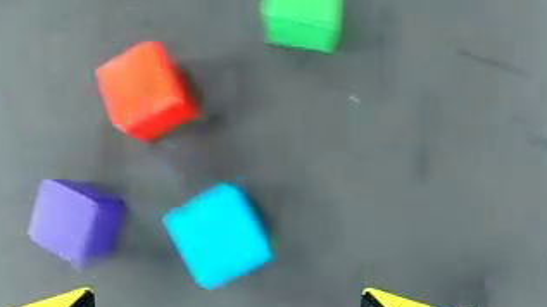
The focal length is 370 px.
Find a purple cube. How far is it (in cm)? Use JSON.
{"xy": [78, 218], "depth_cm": 14.1}
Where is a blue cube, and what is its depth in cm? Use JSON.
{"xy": [216, 230], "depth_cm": 13.4}
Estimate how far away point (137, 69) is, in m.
0.144
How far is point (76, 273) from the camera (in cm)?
17.2
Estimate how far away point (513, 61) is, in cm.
15.0
